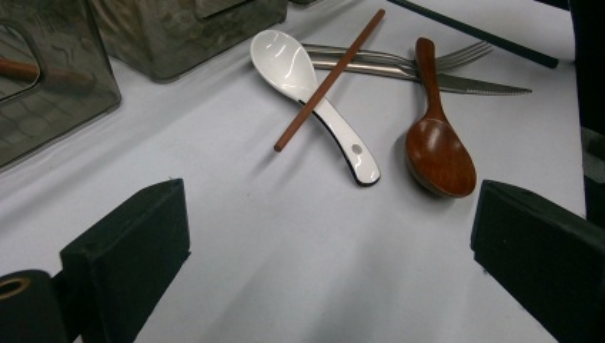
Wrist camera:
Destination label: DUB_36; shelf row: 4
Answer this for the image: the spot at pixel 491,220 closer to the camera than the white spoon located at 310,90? Yes.
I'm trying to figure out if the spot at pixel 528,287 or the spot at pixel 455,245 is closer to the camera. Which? The spot at pixel 528,287 is nearer the lens.
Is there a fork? Yes, there is.
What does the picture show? Two dark gripper fingers face a white surface with a white spoon, a brown wooden spoon, a brown stick, and metal cutlery, near see-through grey containers.
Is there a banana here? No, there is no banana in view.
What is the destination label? The destination label is DUB_36.
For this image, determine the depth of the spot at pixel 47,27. Maybe 13.4 cm.
